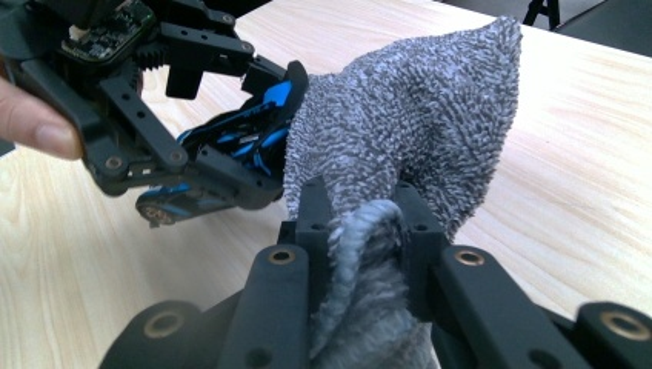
closest to cam between the point at column 574, row 166 and the point at column 377, row 43? Answer in JSON.
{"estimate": "point at column 574, row 166"}
closest to cam between the point at column 329, row 68 and the point at column 214, row 259? Answer in JSON.
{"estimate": "point at column 214, row 259"}
closest to cam between the point at column 391, row 288 and the point at column 577, row 282? Answer in JSON.
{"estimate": "point at column 391, row 288"}
What's the depth to the point at column 322, row 297 (cm)? Answer in JSON.
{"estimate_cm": 8.1}
